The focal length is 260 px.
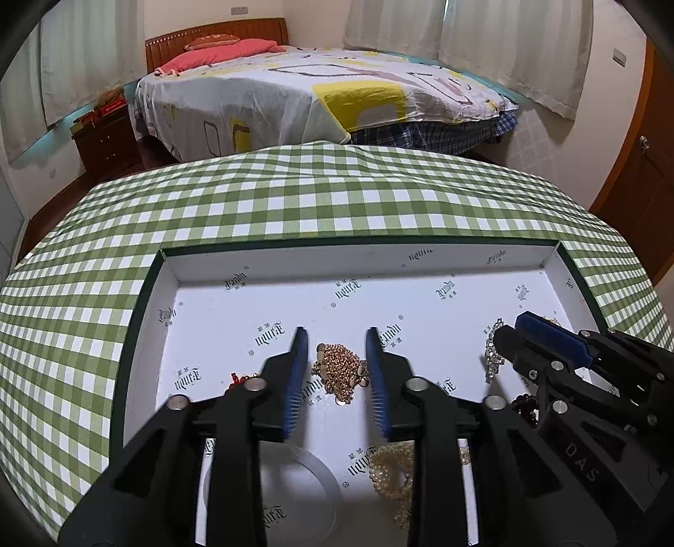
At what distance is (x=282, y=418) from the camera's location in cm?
6.6

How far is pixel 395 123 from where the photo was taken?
43.8cm

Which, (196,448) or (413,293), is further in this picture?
(413,293)

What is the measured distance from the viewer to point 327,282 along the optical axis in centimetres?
17.3

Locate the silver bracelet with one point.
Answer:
[492,349]

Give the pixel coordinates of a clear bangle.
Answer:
(295, 476)

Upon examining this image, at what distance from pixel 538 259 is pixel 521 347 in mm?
132

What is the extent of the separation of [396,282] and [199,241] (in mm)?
162

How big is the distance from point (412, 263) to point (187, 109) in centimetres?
85.4

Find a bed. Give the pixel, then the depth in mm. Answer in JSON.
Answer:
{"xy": [315, 97], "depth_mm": 312}

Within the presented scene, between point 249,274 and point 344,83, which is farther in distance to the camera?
point 344,83

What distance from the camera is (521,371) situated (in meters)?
0.097

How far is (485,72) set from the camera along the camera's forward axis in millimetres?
942

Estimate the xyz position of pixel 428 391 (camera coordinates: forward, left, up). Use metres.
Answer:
(0.075, -0.030, -0.039)

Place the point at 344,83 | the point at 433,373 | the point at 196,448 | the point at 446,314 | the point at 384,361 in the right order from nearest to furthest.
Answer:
1. the point at 196,448
2. the point at 384,361
3. the point at 433,373
4. the point at 446,314
5. the point at 344,83

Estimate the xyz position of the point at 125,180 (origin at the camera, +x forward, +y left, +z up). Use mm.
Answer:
(310, 358, 154)

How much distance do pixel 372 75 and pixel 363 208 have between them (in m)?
0.474

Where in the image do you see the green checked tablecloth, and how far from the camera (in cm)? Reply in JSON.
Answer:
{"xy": [295, 189], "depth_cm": 23.1}

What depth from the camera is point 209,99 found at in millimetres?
491

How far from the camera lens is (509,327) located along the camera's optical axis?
0.118 metres

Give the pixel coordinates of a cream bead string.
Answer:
[394, 471]

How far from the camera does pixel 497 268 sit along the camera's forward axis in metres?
0.189

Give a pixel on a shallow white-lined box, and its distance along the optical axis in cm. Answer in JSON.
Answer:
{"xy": [169, 269], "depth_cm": 15.1}
